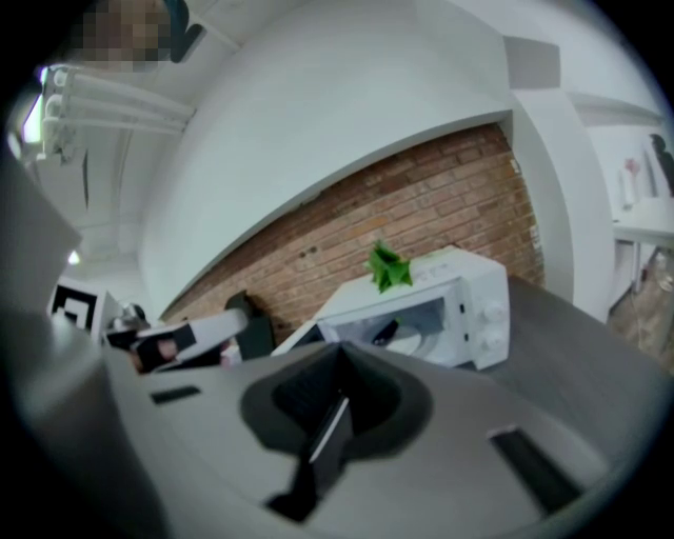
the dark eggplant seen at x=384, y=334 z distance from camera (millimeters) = 465
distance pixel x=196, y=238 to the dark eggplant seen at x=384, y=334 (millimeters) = 1350
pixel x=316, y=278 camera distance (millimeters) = 807
